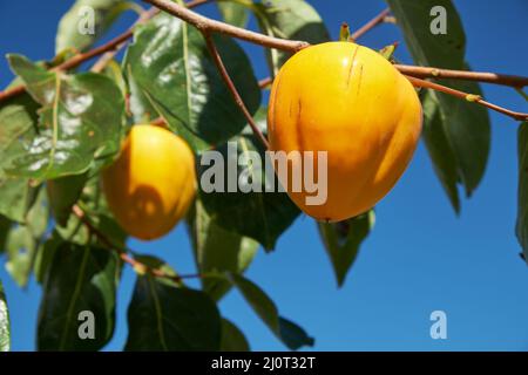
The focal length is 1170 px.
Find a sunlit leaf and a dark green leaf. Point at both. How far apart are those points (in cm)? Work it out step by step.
Sunlit leaf: pixel (190, 80), depth ≈ 57.9 cm
Dark green leaf: pixel (249, 204), depth ≈ 63.9 cm
Offset in the image plane ≈ 6.9 cm
Depth offset = 63.9 - 57.9 = 6.0 cm
Straight-line distance = sqrt(offset in the image plane^2 + depth offset^2) = sqrt(6.9^2 + 6.0^2) = 9.1 cm
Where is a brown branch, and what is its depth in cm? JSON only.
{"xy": [126, 251], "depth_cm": 72.8}
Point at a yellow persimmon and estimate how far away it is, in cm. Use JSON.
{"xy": [345, 122], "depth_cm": 42.4}
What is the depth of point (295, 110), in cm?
43.1
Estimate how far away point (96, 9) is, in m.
0.736
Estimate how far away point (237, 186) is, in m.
0.646
